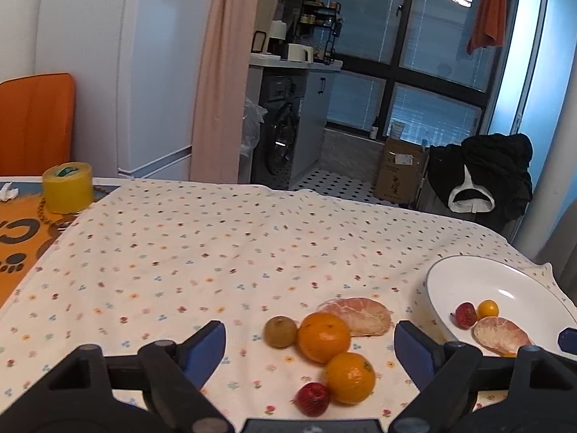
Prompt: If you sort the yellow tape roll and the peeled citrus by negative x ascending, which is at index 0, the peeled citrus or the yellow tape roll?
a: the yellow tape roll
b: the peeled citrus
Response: b

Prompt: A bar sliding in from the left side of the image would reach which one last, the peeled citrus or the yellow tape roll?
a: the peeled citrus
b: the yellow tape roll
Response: a

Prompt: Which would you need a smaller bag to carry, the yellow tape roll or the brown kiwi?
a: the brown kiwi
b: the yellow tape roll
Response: a

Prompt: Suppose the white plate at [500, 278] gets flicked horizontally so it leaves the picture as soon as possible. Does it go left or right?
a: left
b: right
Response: b

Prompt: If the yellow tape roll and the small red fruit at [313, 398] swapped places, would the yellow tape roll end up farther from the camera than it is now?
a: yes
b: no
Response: b

